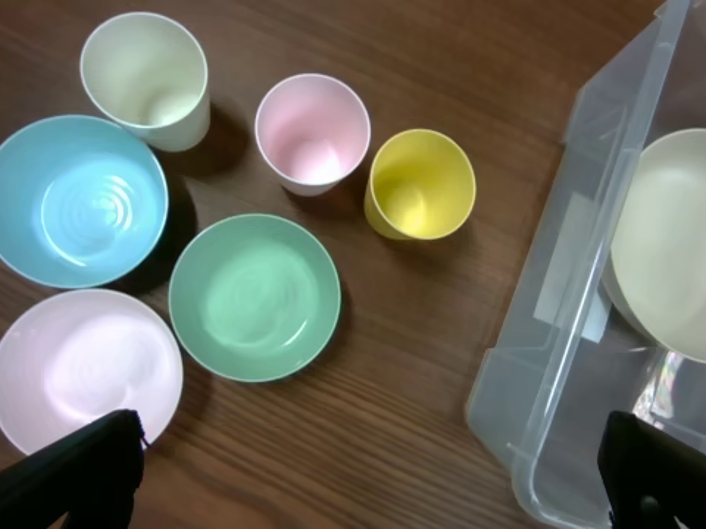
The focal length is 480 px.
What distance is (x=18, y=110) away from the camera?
1.230 feet

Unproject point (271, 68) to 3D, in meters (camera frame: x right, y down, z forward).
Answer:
(-0.068, -0.165, 0.403)

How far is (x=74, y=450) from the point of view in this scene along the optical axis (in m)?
0.077

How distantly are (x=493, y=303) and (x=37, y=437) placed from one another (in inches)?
14.05

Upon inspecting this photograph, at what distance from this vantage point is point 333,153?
0.399 metres

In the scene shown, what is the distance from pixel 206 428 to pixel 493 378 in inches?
8.99

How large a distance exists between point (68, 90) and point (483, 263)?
14.35 inches

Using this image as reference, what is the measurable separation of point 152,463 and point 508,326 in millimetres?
299

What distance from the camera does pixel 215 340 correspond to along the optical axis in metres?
0.373

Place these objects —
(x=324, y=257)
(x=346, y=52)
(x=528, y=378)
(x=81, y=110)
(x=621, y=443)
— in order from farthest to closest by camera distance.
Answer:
(x=346, y=52), (x=81, y=110), (x=324, y=257), (x=528, y=378), (x=621, y=443)

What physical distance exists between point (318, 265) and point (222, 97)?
16.1cm

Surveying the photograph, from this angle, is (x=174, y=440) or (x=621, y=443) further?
(x=174, y=440)

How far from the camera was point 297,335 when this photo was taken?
1.260 feet

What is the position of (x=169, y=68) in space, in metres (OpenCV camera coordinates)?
(-0.136, -0.146, 0.359)

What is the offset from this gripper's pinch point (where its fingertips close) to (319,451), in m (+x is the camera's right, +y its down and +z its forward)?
(-0.029, 0.116, 0.286)

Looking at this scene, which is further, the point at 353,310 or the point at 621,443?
the point at 353,310

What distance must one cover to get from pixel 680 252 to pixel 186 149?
0.438m

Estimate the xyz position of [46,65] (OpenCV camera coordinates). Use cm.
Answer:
(-23.9, -15.6, 38.0)

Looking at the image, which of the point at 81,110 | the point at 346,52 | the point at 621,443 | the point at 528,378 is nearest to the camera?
the point at 621,443

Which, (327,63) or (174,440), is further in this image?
(327,63)

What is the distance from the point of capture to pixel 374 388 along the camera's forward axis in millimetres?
392

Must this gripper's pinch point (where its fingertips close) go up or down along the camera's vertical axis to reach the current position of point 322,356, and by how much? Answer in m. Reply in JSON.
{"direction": "down", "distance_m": 0.040}

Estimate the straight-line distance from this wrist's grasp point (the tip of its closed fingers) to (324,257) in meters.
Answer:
0.265

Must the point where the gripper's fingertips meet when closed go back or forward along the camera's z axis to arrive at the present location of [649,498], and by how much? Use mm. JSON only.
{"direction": "back", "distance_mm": 17}

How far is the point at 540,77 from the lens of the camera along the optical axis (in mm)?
439

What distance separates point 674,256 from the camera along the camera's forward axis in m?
0.415

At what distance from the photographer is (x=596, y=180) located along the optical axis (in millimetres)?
322
